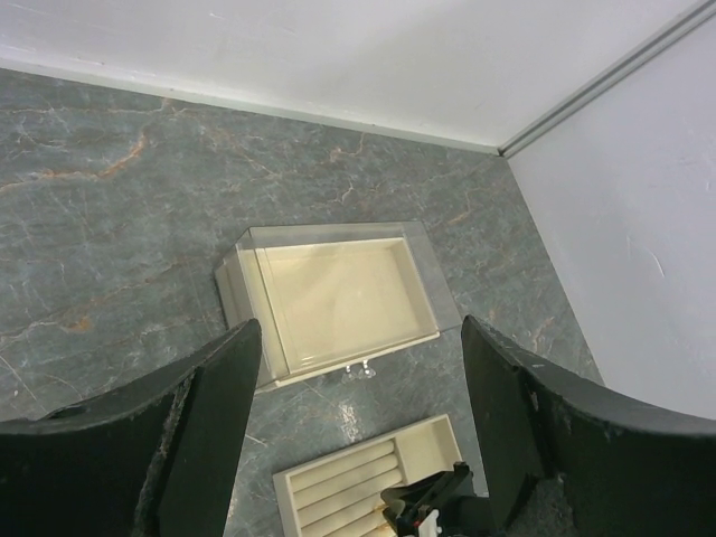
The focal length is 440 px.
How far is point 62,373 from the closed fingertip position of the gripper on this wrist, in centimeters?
32.6

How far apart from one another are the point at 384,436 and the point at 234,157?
0.375 metres

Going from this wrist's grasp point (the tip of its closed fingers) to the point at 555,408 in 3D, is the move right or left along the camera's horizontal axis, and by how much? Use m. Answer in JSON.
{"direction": "right", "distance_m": 0.035}

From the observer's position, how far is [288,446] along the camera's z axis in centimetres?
44.0

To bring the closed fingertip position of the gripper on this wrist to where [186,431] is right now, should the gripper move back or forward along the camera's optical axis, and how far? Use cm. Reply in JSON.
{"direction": "back", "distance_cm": 6.2}

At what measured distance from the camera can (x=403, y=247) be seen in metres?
0.561

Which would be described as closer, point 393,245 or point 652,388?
point 393,245

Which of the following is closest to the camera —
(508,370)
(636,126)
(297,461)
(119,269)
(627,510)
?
(627,510)

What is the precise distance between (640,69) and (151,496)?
1000mm

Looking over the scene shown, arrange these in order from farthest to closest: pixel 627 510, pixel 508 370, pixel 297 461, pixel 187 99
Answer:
1. pixel 187 99
2. pixel 297 461
3. pixel 508 370
4. pixel 627 510

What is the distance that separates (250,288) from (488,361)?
0.318 meters

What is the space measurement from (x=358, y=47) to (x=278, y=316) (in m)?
0.381

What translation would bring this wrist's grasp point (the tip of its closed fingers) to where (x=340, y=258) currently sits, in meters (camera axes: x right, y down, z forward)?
(-0.026, -0.031, 0.370)

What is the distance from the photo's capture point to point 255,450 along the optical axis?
1.379 feet

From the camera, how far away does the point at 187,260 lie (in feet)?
1.493

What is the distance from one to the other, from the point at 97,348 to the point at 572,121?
0.926 m

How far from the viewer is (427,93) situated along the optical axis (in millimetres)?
729

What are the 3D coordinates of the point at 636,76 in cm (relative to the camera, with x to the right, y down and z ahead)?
(50.7, -36.1, 81.1)

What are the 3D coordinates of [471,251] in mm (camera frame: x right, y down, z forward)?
(186, -32, 762)

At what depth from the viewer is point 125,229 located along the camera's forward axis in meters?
0.429

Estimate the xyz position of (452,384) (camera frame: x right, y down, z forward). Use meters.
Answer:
(0.122, 0.159, 0.608)

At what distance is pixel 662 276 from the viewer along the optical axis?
0.805m

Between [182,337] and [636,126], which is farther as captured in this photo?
[636,126]

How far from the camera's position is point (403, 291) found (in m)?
0.562

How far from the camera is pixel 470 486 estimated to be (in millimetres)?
381

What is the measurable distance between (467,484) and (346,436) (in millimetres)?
152

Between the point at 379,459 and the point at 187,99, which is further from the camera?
the point at 187,99
